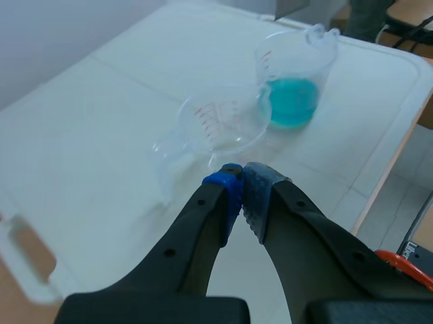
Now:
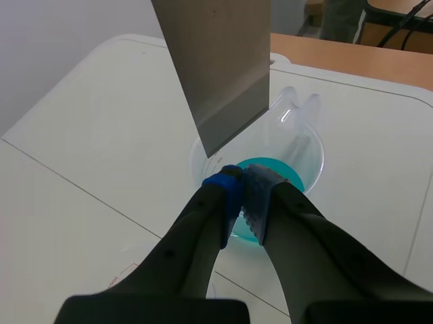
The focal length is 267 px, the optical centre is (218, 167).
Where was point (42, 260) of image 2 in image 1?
[119, 127]
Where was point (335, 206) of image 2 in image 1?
[338, 112]
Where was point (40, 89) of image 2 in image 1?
[106, 29]
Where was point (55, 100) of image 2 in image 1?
[127, 32]
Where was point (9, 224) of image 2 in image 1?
[92, 104]
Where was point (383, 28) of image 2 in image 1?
[397, 37]
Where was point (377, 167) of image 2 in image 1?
[370, 93]
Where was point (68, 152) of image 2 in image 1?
[139, 66]
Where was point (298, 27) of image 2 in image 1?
hidden
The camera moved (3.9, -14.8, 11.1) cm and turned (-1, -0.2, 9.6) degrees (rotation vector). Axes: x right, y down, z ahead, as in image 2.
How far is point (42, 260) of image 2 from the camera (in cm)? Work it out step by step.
Same point in image 1: (119, 127)
Lens distortion: small
Without the rotation = (119, 127) rotated by (1, 0.2, -9.6) degrees = (114, 139)
Disparity in y = 139 - 260 = -121 px
Pixels from centre = 139 - 167 = -28 px
Depth = (focal length * move down - pixels from centre * move ahead) / disparity = (267 * (-14.8) - (-28) * 11.1) / (-121) = (-3951.6 - (-310.8)) / (-121) = -3640.8 / (-121) = 30.1 cm
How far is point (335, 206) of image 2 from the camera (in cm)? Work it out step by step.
Same point in image 1: (338, 112)
Lens distortion: small
Without the rotation = (338, 112) rotated by (1, 0.2, -9.6) degrees = (328, 88)
Disparity in y = 88 - 206 = -118 px
Pixels from centre = 88 - 167 = -79 px
Depth = (focal length * move down - pixels from centre * move ahead) / disparity = (267 * (-14.8) - (-79) * 11.1) / (-118) = (-3951.6 - (-876.9)) / (-118) = -3074.7 / (-118) = 26.1 cm
